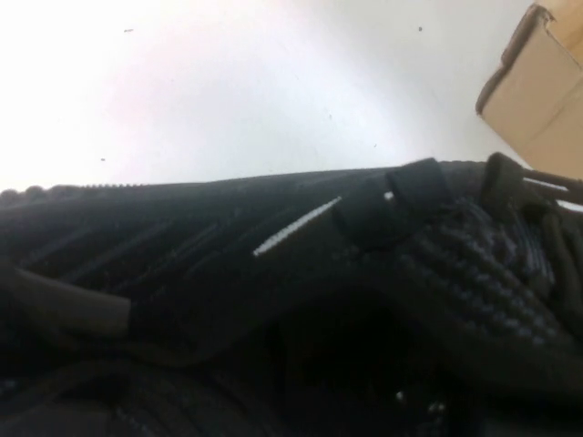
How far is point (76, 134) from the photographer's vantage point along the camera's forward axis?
1.363ft

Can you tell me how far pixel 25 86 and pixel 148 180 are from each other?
5.11 inches

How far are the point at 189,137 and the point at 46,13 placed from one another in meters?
0.162

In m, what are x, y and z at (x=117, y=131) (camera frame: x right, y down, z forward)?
(-0.124, -0.070, 0.411)

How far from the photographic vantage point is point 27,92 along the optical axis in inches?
16.84

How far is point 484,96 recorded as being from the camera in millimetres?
357

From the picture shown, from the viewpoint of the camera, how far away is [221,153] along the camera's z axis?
395mm

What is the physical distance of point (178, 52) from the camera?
1.358ft

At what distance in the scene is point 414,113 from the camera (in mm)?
378

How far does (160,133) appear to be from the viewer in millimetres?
405

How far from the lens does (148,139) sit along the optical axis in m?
0.406

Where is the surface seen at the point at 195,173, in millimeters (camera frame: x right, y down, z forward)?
(-64, -37, 395)

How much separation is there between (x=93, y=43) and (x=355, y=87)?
8.11 inches

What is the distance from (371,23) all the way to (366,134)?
0.271 ft

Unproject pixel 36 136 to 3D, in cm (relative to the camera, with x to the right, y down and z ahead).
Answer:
(-18.8, -6.7, 42.0)

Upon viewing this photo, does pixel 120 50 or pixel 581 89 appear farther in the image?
pixel 120 50

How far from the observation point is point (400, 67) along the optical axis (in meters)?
0.385

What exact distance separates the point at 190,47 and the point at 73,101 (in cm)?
9.9

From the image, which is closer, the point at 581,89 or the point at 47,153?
the point at 581,89

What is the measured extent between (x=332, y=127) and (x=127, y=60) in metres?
0.167

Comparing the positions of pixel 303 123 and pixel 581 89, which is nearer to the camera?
pixel 581 89
